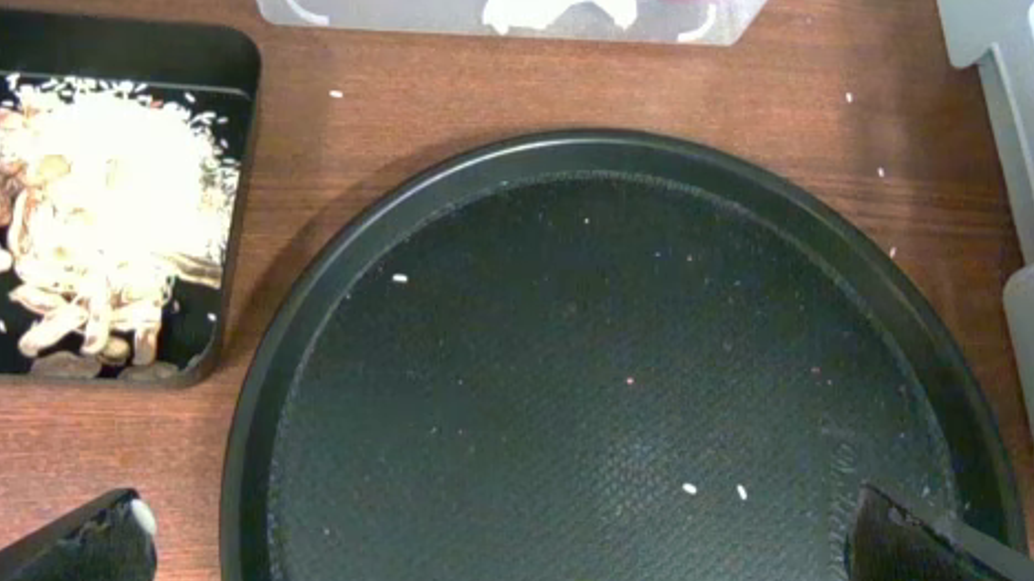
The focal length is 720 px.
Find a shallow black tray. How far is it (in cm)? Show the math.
Pixel: (599, 336)
Edge pixels: (241, 398), (982, 398)
Span in the image = 982 − 241 = 741 px
Physical span ≈ 35.7 cm
Depth = focal length × physical span / span in the image = 720 × 35.7 / 741 = 34.7 cm
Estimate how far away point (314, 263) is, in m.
0.337
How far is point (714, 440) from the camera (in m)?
0.350
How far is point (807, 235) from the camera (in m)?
0.392
